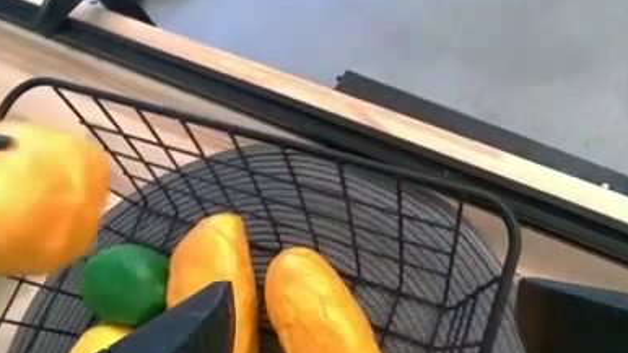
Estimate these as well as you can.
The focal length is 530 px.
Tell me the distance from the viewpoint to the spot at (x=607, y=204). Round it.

The spot at (x=607, y=204) sits about 32 centimetres away.

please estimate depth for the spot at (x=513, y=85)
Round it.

It's about 129 centimetres away.

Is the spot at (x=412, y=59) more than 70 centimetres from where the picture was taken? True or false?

True

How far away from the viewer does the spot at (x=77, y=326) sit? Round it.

The camera is 37 centimetres from the spot at (x=77, y=326).

